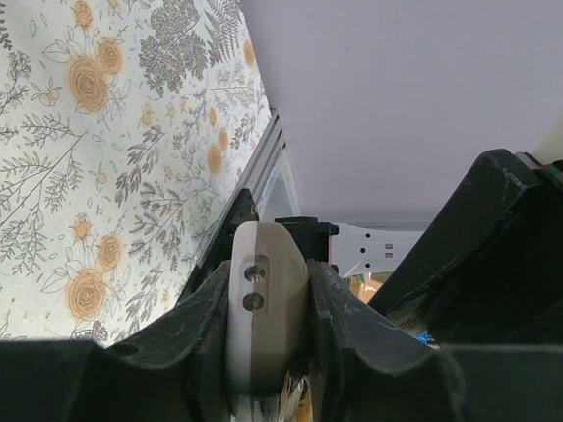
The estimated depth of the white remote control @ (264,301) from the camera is 102 mm.
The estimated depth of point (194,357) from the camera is 67 mm.
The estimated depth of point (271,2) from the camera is 652 mm.
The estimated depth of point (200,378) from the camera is 66 mm.
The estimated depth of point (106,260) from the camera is 364 mm.
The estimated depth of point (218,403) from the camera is 86 mm.
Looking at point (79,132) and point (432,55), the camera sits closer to point (79,132).
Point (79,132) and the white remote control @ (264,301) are 296 mm apart.
